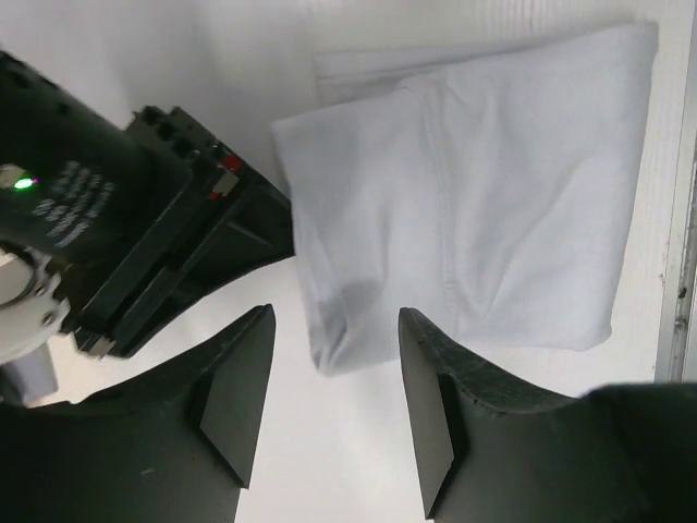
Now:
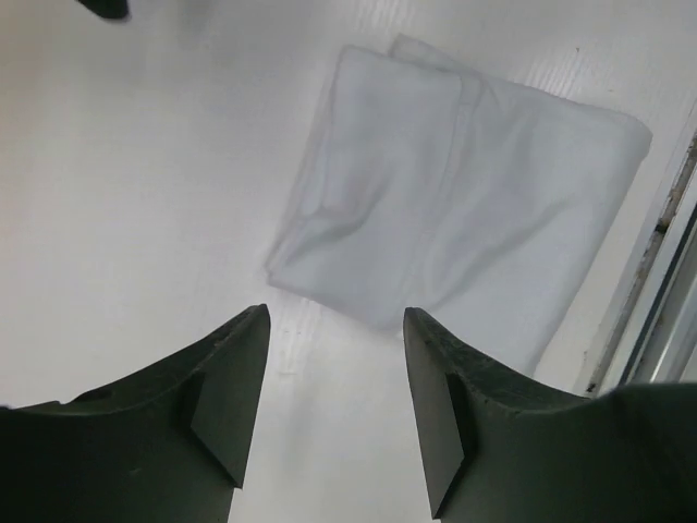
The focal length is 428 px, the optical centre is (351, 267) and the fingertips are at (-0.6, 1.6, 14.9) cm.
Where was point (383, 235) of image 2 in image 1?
[408, 274]
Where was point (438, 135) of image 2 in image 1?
[414, 157]
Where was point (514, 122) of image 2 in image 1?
[487, 104]
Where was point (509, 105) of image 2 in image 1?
[472, 94]
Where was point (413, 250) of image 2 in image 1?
[441, 274]
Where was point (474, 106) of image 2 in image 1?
[439, 116]
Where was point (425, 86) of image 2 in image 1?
[376, 116]
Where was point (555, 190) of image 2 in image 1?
[563, 151]
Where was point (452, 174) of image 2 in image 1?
[446, 187]
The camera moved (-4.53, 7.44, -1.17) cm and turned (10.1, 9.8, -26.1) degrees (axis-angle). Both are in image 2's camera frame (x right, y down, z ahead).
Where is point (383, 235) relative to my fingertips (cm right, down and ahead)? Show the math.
In image 1: (408, 274)
Lens distortion: small
With the camera's turn undone = (408, 274) rotated by (-10.1, -9.8, 26.1) degrees = (311, 356)
Shift in y = 356 − 235 = 121 px
Pixels from centre = 356 − 267 = 89 px
Depth = (focal length × move down − pixels from centre × move ahead) / shift = (428 × 7.44 − 89 × (-1.17)) / 121 = (3184.32 − (-104.13)) / 121 = 3288.45 / 121 = 27.2 cm
Right of the camera = (x − centre x) × depth / focal length = (383 − 351) × 27.2 / 428 = 2.0 cm
Down from the camera = (y − centre y) × depth / focal length = (235 − 267) × 27.2 / 428 = -2.0 cm
Offset = (right, down, depth) − fingertips = (2.0, -2.0, 27.2) − (-0.6, 1.6, 14.9) = (2.6, -3.6, 12.3) cm
Is that point where the fingertips would close? no
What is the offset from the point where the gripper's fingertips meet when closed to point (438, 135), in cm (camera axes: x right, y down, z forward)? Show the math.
In image 1: (414, 157)
Lens distortion: small
With the camera's turn undone = (414, 157) rotated by (-10.1, -9.8, 26.1) degrees = (366, 255)
Shift in y = 255 − 135 = 120 px
Pixels from centre = 255 − 267 = -12 px
Depth = (focal length × move down − pixels from centre × move ahead) / shift = (428 × 7.44 − (-12) × (-1.17)) / 120 = (3184.32 − 14.04) / 120 = 3170.28 / 120 = 26.4 cm
Right of the camera = (x − centre x) × depth / focal length = (438 − 351) × 26.4 / 428 = 5.4 cm
Down from the camera = (y − centre y) × depth / focal length = (135 − 267) × 26.4 / 428 = -8.1 cm
Offset = (right, down, depth) − fingertips = (5.4, -8.1, 26.4) − (-0.6, 1.6, 14.9) = (6.0, -9.7, 11.5) cm
Is that point where the fingertips would close? no
